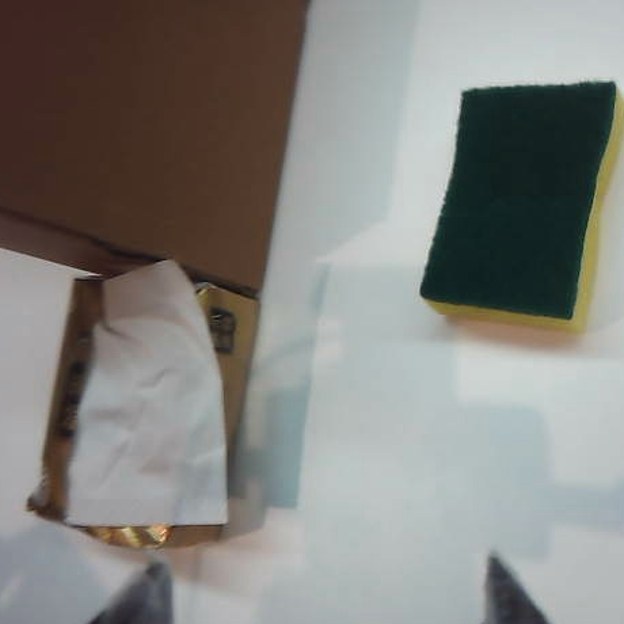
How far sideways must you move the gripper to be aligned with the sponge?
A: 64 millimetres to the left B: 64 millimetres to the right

B: 64 millimetres to the right

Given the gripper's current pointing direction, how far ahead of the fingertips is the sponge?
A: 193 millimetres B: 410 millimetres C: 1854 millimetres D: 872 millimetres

A: 193 millimetres

